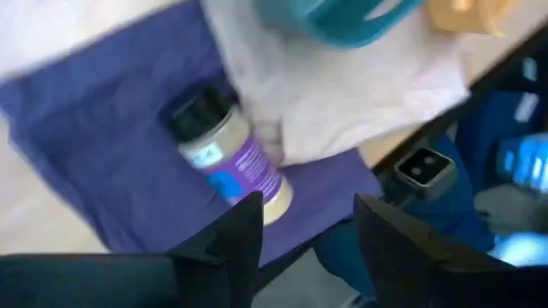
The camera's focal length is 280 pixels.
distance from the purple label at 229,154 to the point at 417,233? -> Roughly 13.2cm
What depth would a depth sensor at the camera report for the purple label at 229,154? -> Roughly 18.2cm
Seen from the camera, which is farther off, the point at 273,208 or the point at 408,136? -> The point at 408,136
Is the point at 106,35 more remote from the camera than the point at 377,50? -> Nope
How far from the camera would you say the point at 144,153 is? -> Roughly 20.1cm
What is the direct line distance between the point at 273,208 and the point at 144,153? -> Roughly 10.4cm
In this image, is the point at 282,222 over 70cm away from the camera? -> Nope
